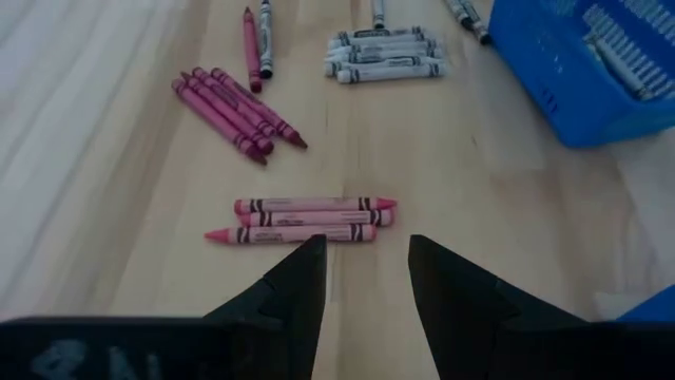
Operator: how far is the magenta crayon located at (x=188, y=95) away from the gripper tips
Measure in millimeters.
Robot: about 182 millimeters
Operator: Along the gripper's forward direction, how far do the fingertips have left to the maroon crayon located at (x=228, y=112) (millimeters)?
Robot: about 129 millimeters
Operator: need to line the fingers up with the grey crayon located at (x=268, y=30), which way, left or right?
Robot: left
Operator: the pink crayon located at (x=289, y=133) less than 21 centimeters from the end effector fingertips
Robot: yes
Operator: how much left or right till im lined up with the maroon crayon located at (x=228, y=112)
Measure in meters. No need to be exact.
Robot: left: 0.08 meters
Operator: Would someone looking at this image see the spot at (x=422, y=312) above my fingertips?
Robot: no
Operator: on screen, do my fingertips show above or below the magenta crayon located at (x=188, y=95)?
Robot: below
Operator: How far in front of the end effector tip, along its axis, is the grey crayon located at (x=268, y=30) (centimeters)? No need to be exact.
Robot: about 20 centimeters
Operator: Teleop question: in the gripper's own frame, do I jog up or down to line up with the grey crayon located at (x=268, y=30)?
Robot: up
